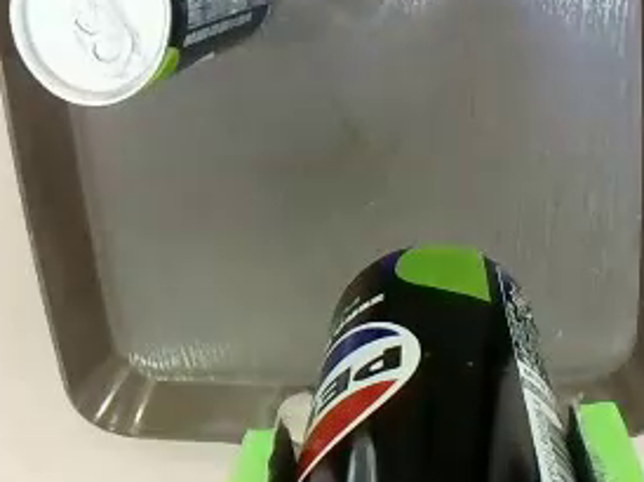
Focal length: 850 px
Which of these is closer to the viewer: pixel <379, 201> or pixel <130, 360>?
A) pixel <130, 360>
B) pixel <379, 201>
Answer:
B)
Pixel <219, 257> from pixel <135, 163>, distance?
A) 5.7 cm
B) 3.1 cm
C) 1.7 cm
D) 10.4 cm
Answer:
A)
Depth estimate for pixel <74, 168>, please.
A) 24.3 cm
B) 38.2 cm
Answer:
B)
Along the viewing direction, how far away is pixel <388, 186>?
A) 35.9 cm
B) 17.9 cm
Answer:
A)
